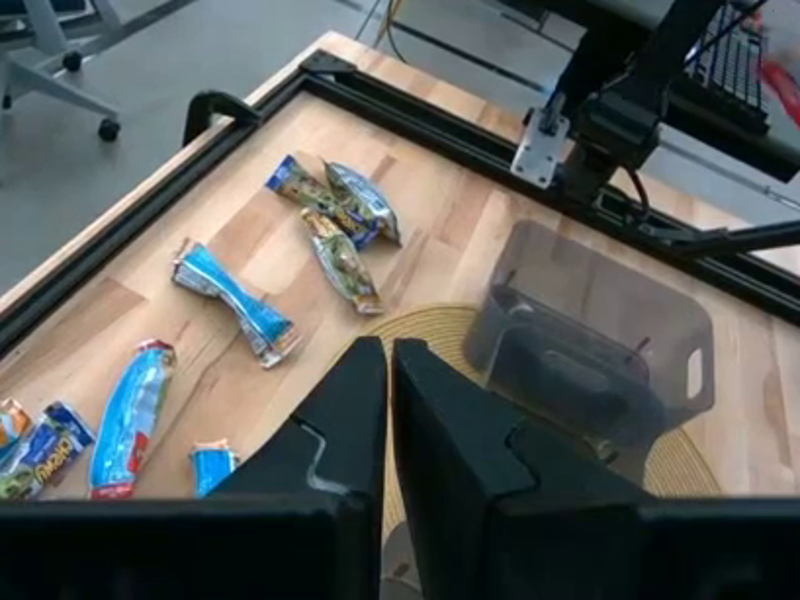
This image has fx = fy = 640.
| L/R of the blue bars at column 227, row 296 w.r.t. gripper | Left |
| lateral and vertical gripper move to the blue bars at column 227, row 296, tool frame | Left: 0.10 metres, down: 0.16 metres |
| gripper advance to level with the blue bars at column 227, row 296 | 0.38 metres |
